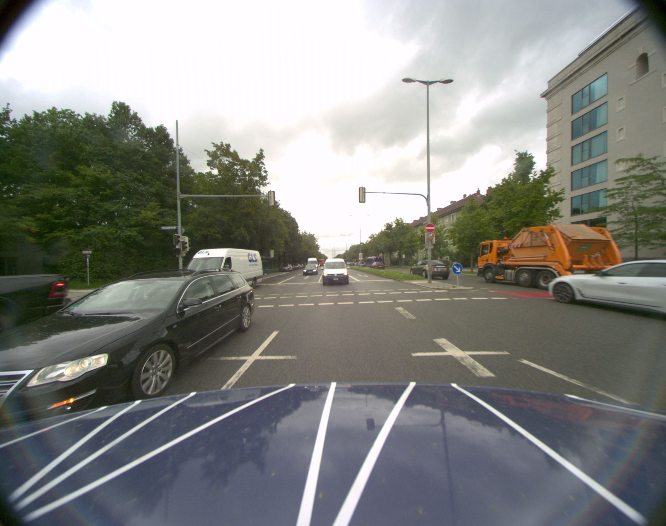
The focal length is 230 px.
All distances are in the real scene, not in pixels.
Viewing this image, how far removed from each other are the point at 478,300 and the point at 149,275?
991 inches

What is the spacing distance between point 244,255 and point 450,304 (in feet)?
37.8

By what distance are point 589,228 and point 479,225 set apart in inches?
660

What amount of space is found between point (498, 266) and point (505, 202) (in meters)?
9.36

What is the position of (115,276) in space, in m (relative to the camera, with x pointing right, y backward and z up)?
(-16.47, -17.60, -0.82)

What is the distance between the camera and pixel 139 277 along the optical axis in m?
19.9

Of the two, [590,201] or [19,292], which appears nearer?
[19,292]

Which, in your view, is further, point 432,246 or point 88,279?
point 432,246

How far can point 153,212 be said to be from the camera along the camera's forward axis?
62.9 ft

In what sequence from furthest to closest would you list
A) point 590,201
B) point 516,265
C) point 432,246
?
point 432,246 > point 590,201 > point 516,265

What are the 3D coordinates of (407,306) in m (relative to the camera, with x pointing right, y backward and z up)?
(2.59, -8.27, -1.43)

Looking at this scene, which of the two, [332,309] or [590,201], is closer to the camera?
[332,309]

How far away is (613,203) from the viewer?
2244 centimetres

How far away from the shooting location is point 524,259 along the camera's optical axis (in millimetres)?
12902

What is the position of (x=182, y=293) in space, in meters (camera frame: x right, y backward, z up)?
(-2.41, -3.70, -0.45)

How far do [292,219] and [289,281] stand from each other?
1272 inches

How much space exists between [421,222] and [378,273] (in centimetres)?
5201

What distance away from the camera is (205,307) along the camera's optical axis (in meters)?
4.15

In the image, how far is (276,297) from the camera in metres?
11.7

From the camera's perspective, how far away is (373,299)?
9810 millimetres

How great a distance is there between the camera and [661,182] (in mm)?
16464

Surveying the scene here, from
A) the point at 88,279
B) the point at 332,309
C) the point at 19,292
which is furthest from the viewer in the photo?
the point at 88,279

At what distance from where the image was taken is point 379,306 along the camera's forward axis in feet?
27.6
